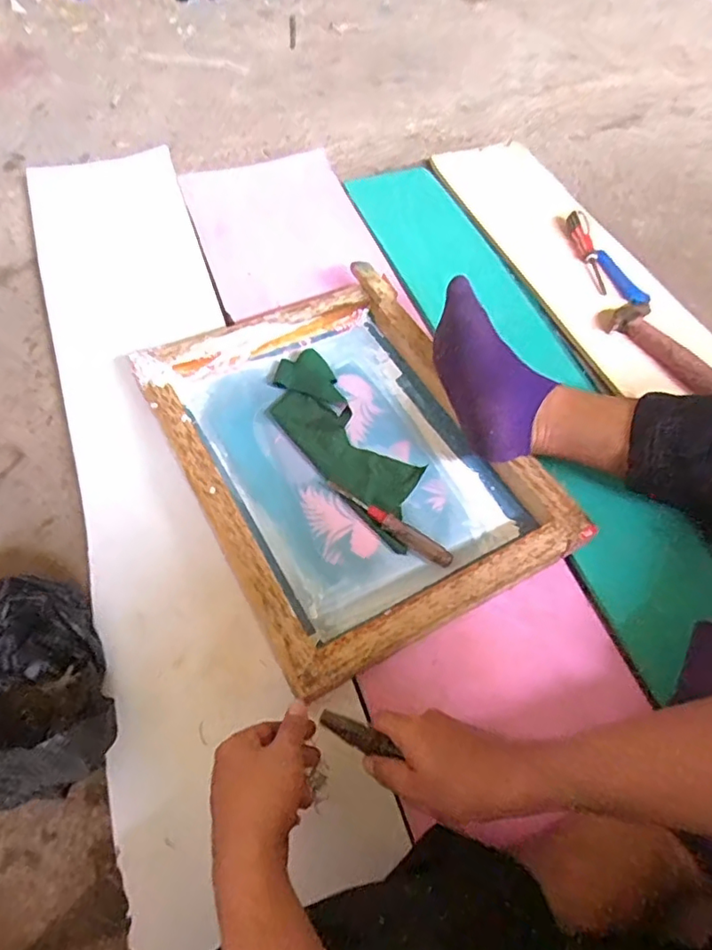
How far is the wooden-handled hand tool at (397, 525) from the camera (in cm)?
67.6
